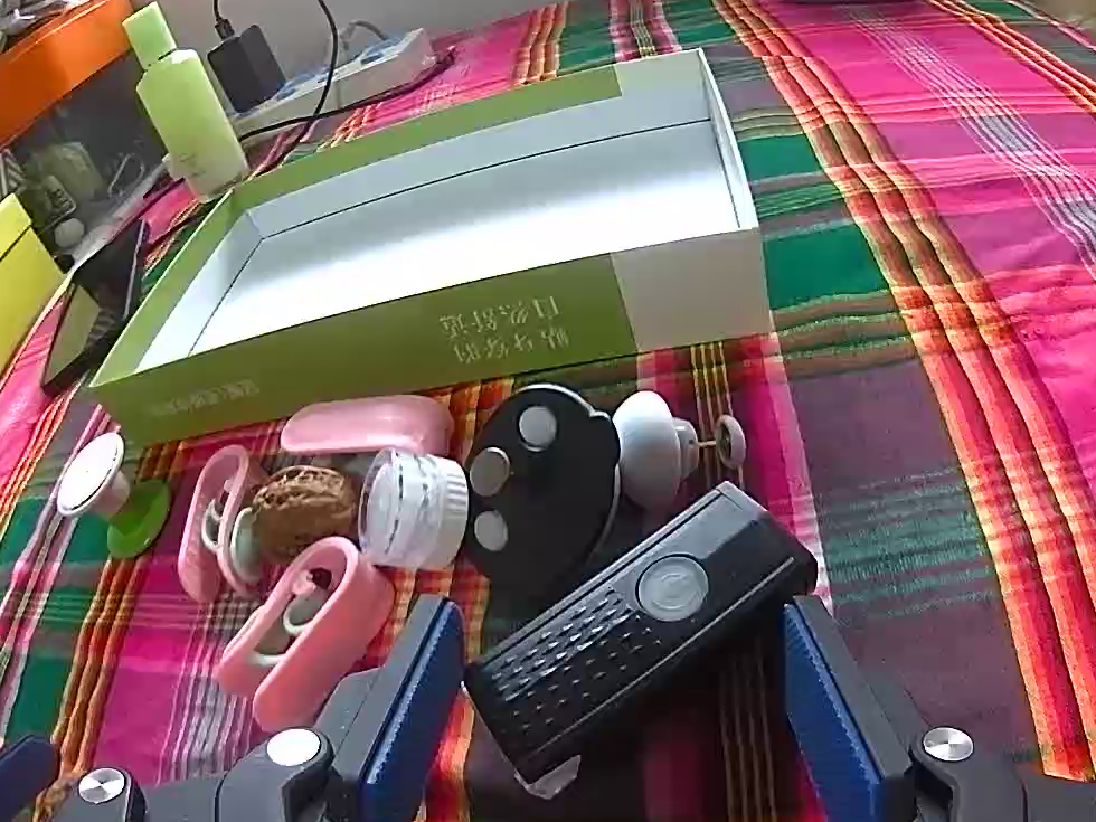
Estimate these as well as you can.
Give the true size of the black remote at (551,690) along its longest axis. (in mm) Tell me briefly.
64 mm or so.
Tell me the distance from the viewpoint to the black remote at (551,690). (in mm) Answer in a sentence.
That's 114 mm.
